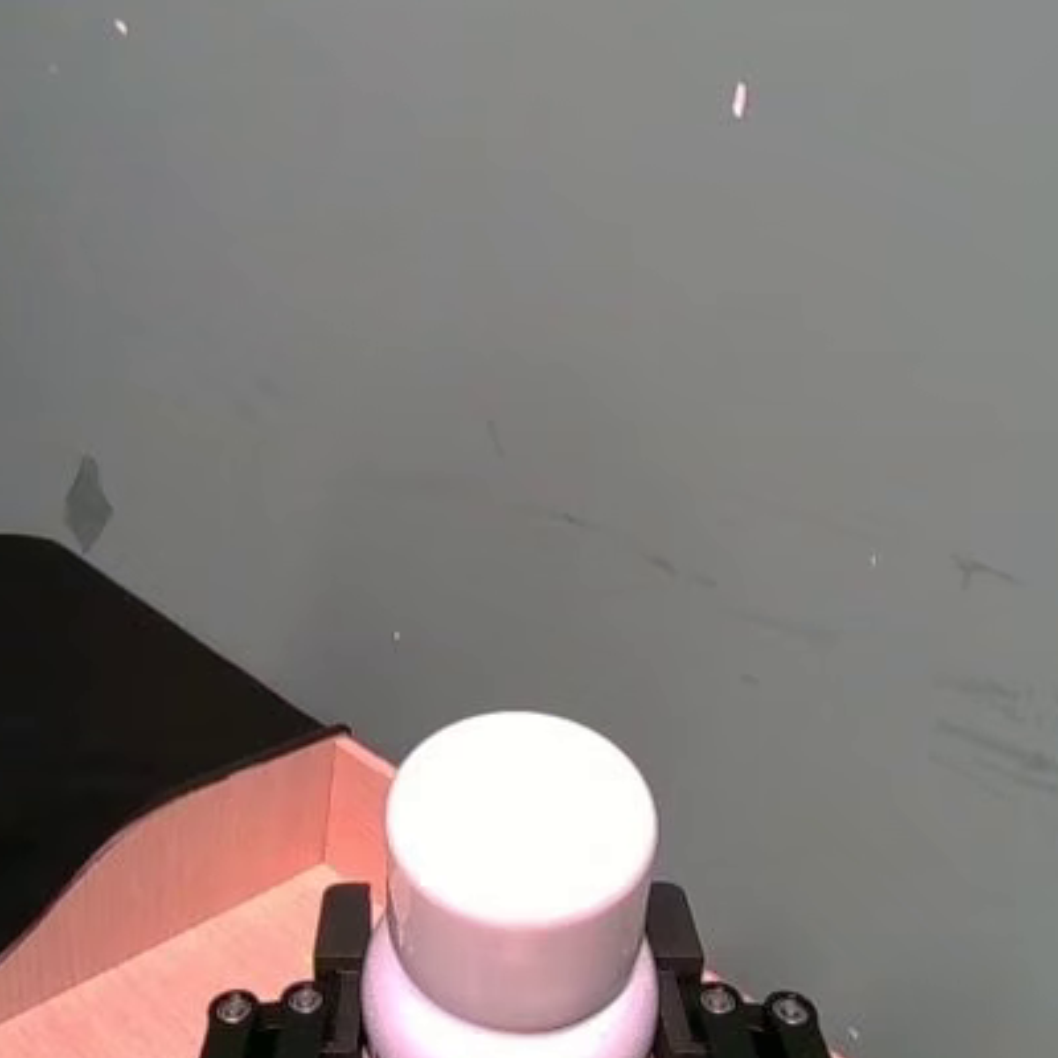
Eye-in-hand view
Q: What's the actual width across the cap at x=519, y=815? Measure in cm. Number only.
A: 2.7
